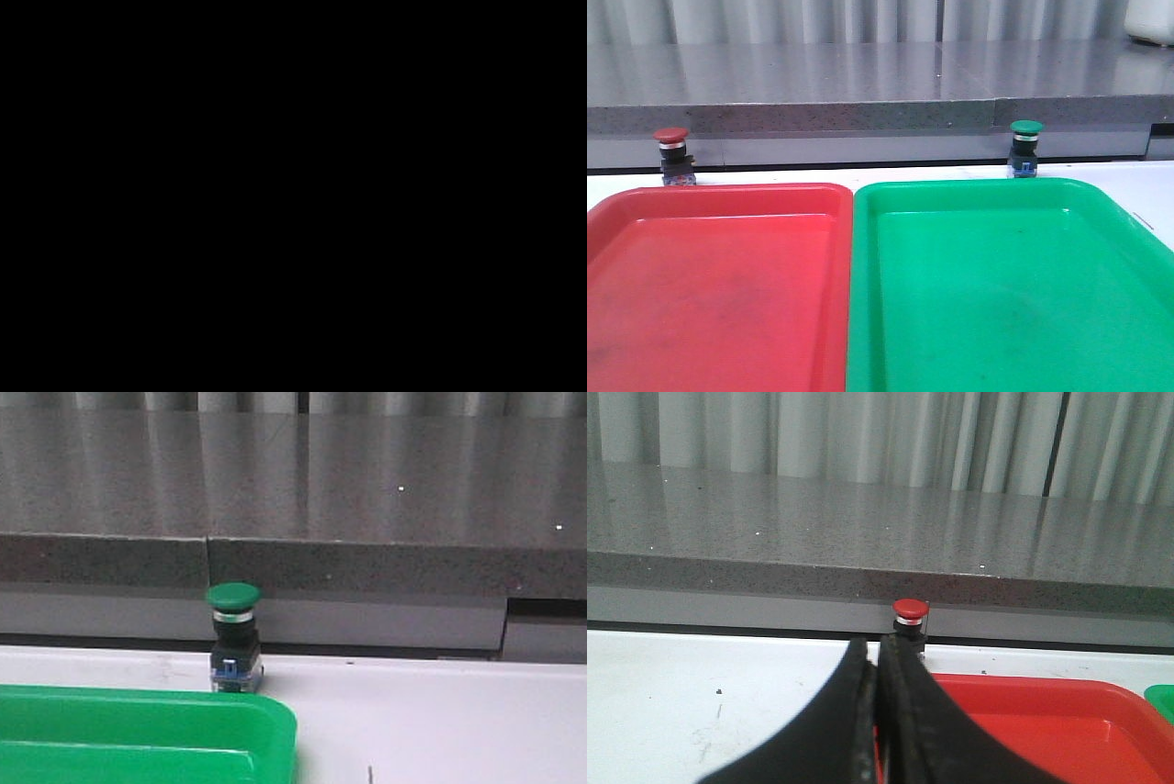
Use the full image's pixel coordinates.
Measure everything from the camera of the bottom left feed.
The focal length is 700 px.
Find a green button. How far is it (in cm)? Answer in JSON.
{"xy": [232, 635], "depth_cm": 47.8}
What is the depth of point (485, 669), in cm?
54.3
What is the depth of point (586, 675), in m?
0.54
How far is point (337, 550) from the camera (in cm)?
51.2
